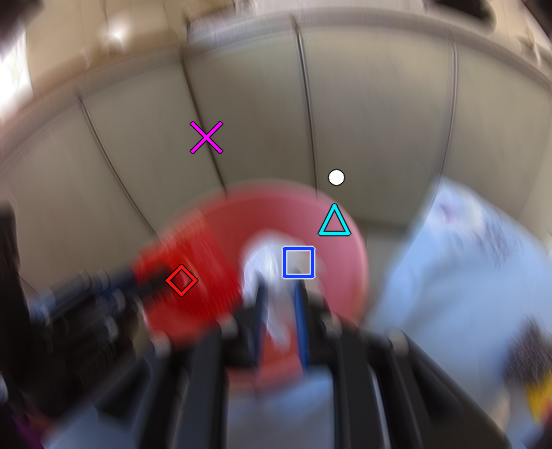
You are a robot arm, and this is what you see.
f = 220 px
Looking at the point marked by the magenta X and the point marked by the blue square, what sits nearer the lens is the point marked by the blue square.
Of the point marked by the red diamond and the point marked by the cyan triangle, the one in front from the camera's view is the point marked by the red diamond.
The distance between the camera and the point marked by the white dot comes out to 67.9 centimeters.
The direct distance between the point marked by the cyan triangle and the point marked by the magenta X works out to 67.8 centimeters.
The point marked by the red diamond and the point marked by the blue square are 9.6 centimeters apart.
